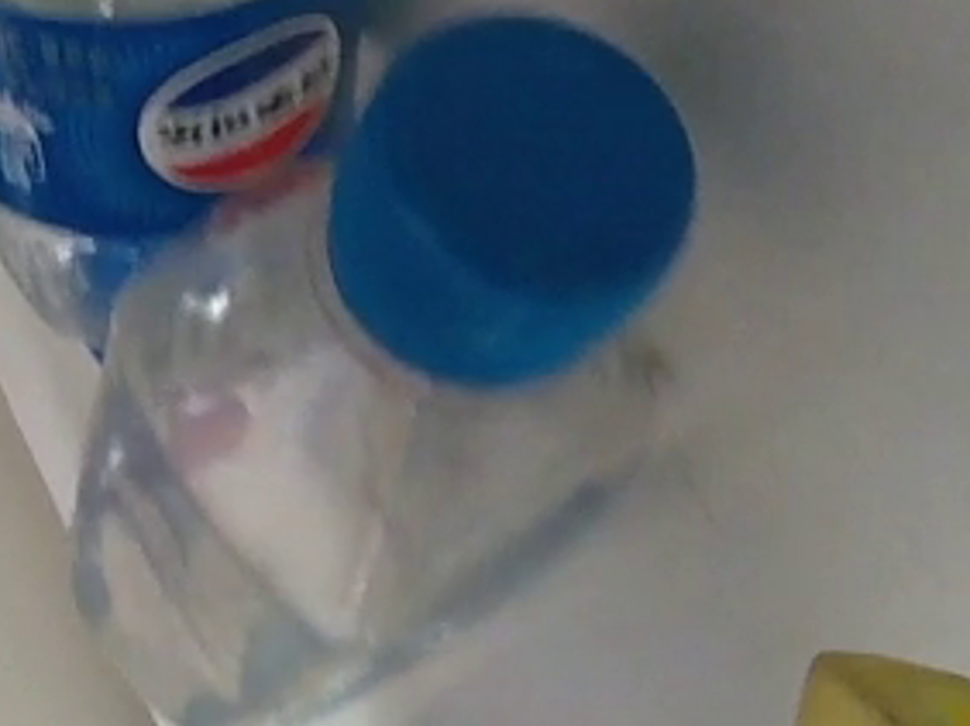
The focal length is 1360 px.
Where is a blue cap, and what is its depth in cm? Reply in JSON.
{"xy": [514, 177], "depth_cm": 11.1}
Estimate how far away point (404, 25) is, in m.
0.177
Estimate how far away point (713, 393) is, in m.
0.153
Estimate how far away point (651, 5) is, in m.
0.135
